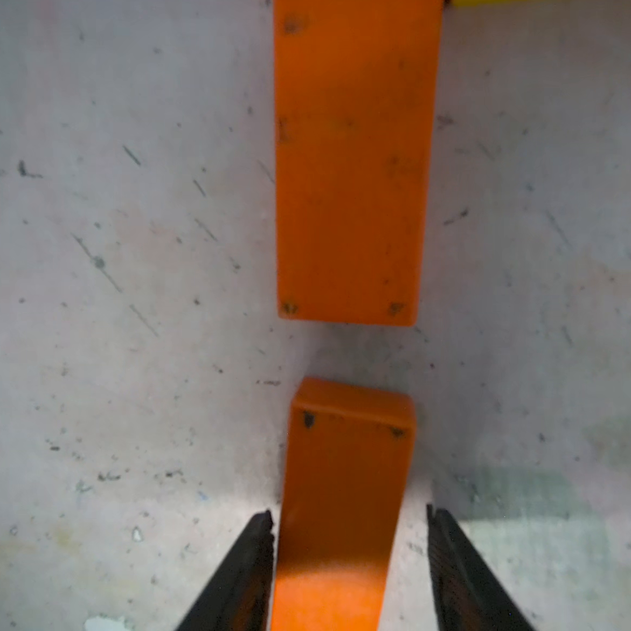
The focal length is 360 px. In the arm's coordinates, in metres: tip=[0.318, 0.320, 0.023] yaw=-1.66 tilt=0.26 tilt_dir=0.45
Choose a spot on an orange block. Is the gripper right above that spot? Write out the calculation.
Orange block: at (317, 538)
Where the gripper would land: (344, 527)
Error right in the picture ≈ -0.004 m
Error up in the picture ≈ 0.008 m (as if seen from straight overhead; perspective puts the point's pixel below the landing spot)
Picture right, in the arm's axes = (cos(yaw), sin(yaw)) = (cos(-1.66), sin(-1.66)) = (-0.089, -0.996)
Picture up, in the arm's axes = (-sin(yaw), cos(yaw)) = (0.996, -0.089)
Move = error right × picture right + error up × picture up = -0.004 × (-0.089, -0.996) + 0.008 × (0.996, -0.089) = (0.008, 0.003) m
New position = tip + move = (0.318, 0.320) + (0.008, 0.003) = (0.326, 0.323) m
Distance to move = √(0.008² + 0.003²) = 0.009 m
Lined up (within 0.02 m)? 0.009 < 0.02, so yes
